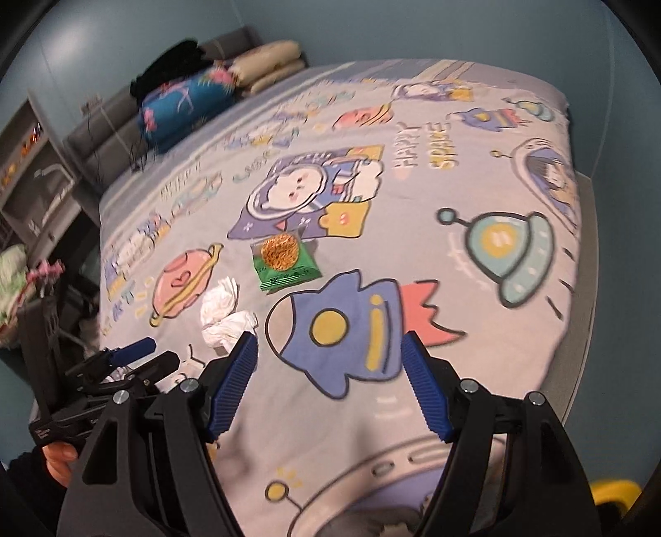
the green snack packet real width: 7.0 centimeters
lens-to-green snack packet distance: 30.7 centimeters
